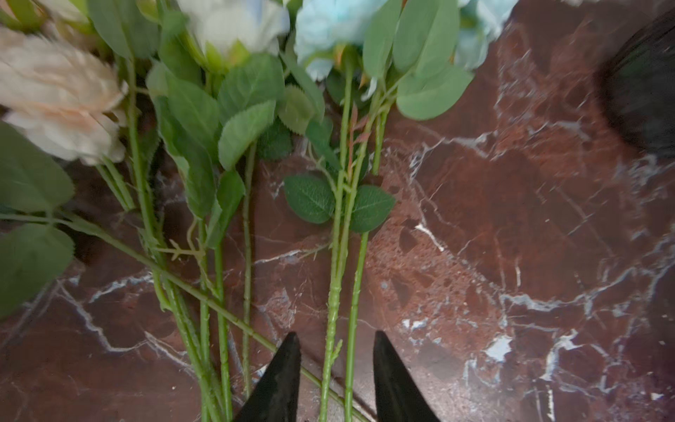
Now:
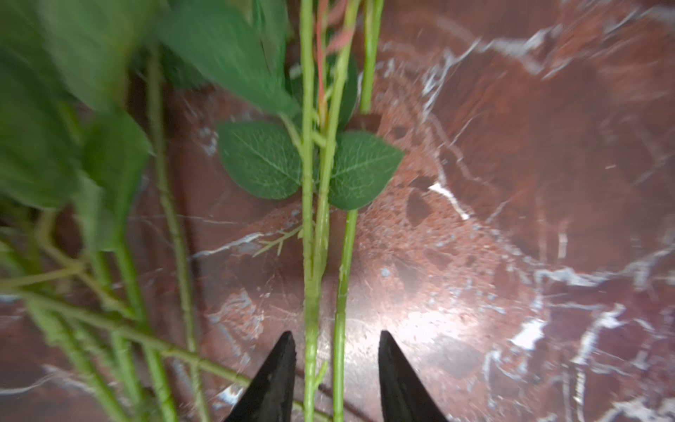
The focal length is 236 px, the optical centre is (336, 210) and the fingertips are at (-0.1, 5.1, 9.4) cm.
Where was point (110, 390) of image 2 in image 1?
[182, 357]
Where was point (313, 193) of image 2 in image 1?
[340, 220]
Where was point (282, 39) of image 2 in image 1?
[330, 134]
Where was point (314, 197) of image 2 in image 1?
[341, 223]
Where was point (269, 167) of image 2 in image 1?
[313, 203]
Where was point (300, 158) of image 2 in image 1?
[334, 199]
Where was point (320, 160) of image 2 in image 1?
[345, 201]
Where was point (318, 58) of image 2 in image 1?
[349, 144]
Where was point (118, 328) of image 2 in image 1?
[208, 301]
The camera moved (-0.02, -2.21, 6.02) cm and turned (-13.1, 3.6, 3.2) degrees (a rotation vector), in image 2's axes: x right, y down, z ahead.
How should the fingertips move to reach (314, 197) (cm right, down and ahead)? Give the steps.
Same point in image 1: (341, 223)
Lens distortion: small, but non-square pixels can throw off triangulation
Depth by eye ~ 11.4 cm
Right of the camera = (x - centre x) * depth / focal length = (314 - 336) * 11.4 / 236 = -1.1 cm
Down from the camera = (y - centre y) * depth / focal length = (197 - 210) * 11.4 / 236 = -0.6 cm
From the fingertips = (right, down, depth) - fingertips = (-1.1, -0.6, 11.4) - (-0.1, 5.1, 9.4) = (-1.0, -5.7, 2.0) cm
Between the fingers? no
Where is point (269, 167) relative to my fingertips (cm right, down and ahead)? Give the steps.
Same point in image 1: (313, 203)
Lens distortion: small
Corrected for the turn = (313, 203) rotated by (13.1, -3.6, -3.2) degrees = (295, 149)
Shift in x = 295 - 269 = 26 px
Pixels from centre = 295 - 336 = -41 px
Depth = (focal length * move right - pixels from centre * move ahead) / shift = (236 * (-0.02) - (-41) * 6.02) / 26 = (-4.72 - (-246.82)) / 26 = 242.1 / 26 = 9.3 cm
Right of the camera = (x - centre x) * depth / focal length = (269 - 336) * 9.3 / 236 = -2.6 cm
Down from the camera = (y - centre y) * depth / focal length = (167 - 210) * 9.3 / 236 = -1.7 cm
From the fingertips = (right, down, depth) - fingertips = (-2.6, -1.7, 9.3) - (-0.1, 5.1, 9.4) = (-2.5, -6.8, -0.1) cm
Between the fingers? no
